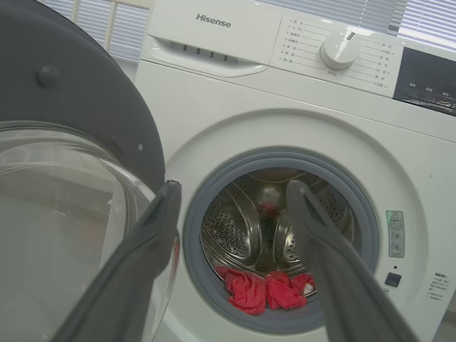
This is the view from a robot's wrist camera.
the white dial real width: 0.062 m
